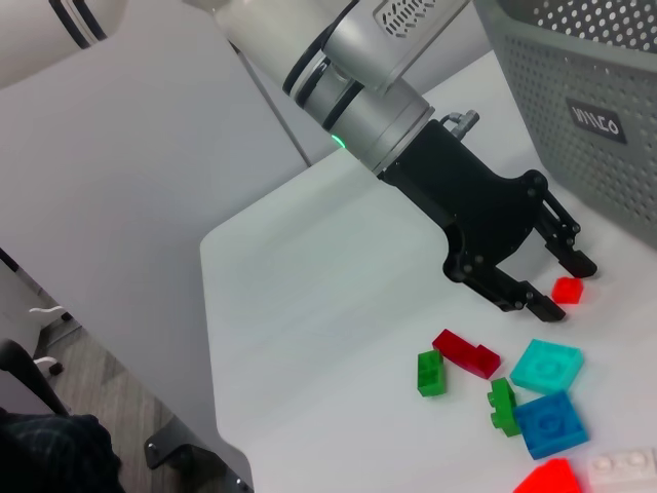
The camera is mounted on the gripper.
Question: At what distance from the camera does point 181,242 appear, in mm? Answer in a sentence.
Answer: The depth of point 181,242 is 849 millimeters.

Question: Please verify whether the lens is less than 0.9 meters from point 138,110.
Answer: yes

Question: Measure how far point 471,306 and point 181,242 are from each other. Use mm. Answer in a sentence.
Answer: The real-world distance between point 471,306 and point 181,242 is approximately 496 millimeters.

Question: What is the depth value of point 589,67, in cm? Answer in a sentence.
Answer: The range from the camera to point 589,67 is 33.9 centimeters.

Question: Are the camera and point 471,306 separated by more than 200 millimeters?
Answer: yes

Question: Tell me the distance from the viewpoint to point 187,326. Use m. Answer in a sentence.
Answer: The camera sees point 187,326 at a depth of 0.912 meters.

